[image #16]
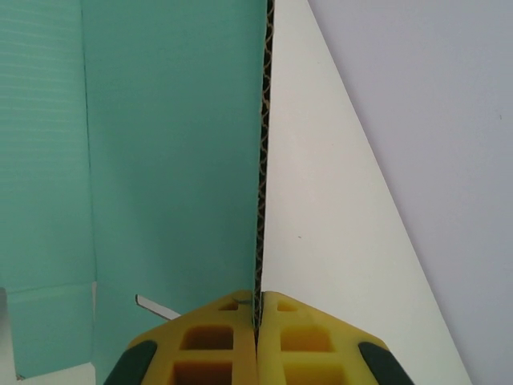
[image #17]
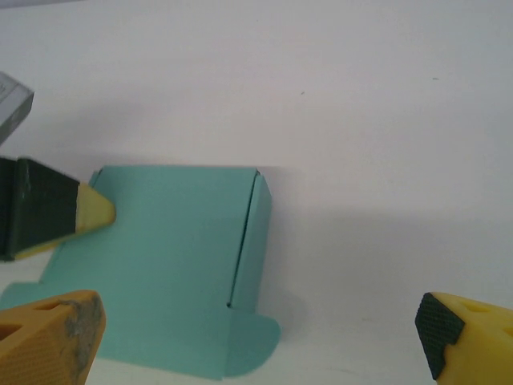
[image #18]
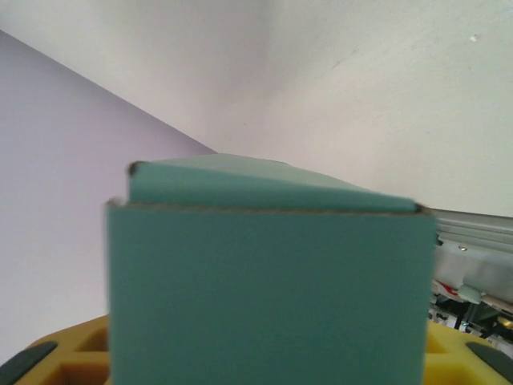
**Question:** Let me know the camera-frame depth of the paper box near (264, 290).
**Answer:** 47 millimetres or so.

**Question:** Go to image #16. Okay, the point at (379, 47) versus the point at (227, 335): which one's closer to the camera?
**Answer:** Should be the point at (227, 335).

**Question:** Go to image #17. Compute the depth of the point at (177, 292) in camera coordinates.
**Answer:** That's 209 millimetres.

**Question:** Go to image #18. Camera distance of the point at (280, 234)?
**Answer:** Depth: 47 millimetres.

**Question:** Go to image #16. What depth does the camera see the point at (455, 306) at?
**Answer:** About 529 millimetres from the camera.

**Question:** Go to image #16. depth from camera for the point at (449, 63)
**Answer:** Looks like 413 millimetres.

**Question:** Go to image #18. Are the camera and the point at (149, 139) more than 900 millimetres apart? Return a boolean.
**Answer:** false

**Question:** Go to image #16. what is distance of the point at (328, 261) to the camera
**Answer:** 371 millimetres.

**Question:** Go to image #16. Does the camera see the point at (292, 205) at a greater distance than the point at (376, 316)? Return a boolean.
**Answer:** false

